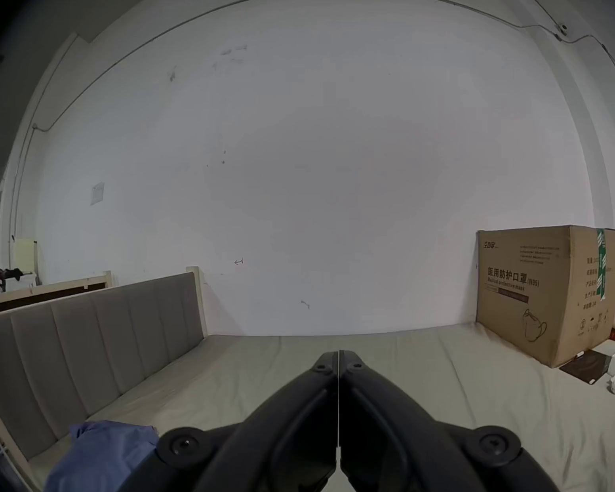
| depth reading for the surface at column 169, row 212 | 121 centimeters |
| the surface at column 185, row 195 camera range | 119 centimeters |
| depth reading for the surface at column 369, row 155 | 105 centimeters |
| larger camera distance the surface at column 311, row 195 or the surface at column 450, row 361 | The surface at column 311, row 195 |
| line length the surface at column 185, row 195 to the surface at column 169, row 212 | 15 centimeters |
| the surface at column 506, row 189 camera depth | 93 centimeters |
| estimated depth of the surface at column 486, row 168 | 95 centimeters |
